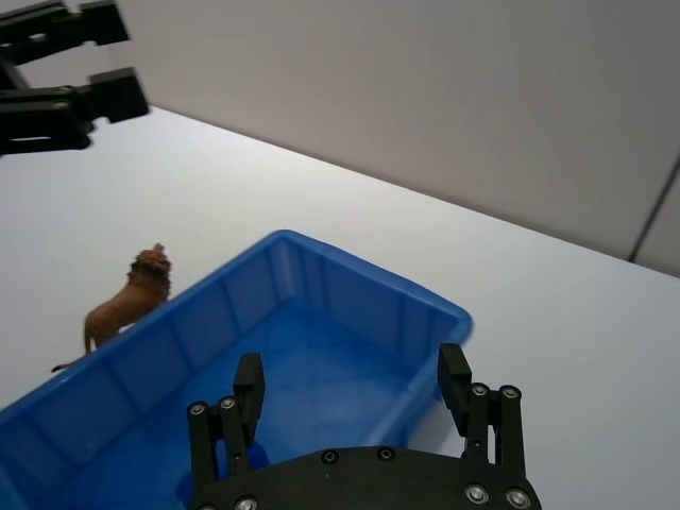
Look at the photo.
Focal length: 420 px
Input: The point at column 462, row 223: how much farther than the point at column 155, row 446 (inches)? Leave out the unit.
Output: 7
Input: The box at column 308, row 361 to the point at column 319, row 152, how far (inches)? Leave out the unit.
Output: 14
Input: In this image, which is closer: the box at column 308, row 361 or the point at column 376, row 207?
Output: box at column 308, row 361
Input: In the actual world, the point at column 376, row 207 is how far from the point at column 220, row 65 (inches)? Leave out the unit.
Output: 14
Input: Depth order question: does the point at column 35, row 267 come after the point at column 220, row 65 going away from the camera?
Output: no
Input: Distance of the point at column 88, row 368 from the lens (inches)? Leave out the unit.
Output: 10
